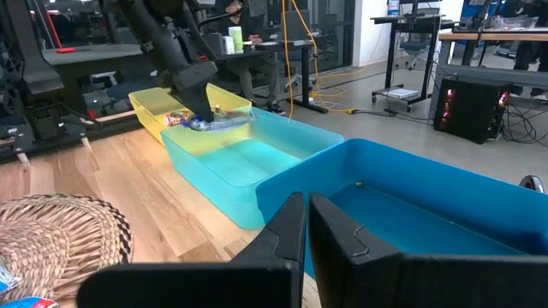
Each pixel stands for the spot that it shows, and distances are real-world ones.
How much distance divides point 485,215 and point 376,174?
0.132 meters

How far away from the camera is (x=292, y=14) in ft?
9.045

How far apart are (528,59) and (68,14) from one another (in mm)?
4514

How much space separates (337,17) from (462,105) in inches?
122.06

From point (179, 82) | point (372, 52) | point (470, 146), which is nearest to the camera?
point (179, 82)

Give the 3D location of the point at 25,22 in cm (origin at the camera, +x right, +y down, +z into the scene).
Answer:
(-44.7, -23.5, 48.8)

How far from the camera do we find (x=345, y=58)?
5.174 metres

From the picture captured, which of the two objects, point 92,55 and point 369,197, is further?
point 92,55

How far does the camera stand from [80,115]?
2.008 ft

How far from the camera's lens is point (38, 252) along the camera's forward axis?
0.306m

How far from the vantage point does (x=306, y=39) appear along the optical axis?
2810 mm

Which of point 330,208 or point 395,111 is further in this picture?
point 395,111

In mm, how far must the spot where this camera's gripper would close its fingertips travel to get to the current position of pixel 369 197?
298

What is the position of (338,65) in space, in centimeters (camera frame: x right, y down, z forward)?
(114.3, -167.3, 518.0)

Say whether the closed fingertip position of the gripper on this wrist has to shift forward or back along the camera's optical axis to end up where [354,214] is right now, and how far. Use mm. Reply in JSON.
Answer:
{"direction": "forward", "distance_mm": 241}

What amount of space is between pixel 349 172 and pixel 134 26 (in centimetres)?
36.3

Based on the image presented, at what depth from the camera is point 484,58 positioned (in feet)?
10.043

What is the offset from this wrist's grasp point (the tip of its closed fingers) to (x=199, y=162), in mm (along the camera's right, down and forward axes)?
(-111, -9, 251)

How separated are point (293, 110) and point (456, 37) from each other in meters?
1.745

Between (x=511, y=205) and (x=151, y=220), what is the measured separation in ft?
1.335

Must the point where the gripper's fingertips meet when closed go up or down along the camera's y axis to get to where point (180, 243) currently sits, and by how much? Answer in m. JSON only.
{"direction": "down", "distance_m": 0.082}

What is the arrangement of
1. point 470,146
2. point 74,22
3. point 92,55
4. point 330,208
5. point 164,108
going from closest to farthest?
point 330,208, point 164,108, point 92,55, point 470,146, point 74,22

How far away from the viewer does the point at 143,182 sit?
0.439 m

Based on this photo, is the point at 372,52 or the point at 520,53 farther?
the point at 372,52

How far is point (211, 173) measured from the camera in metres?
0.340

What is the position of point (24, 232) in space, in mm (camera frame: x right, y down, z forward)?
(-312, 95, 338)

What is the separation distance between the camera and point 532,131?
246.7cm
